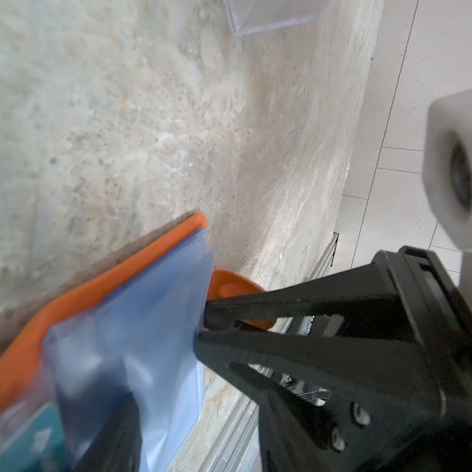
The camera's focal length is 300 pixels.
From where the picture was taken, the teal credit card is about 2.6 inches away.
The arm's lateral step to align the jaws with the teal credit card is 1.4 inches left.
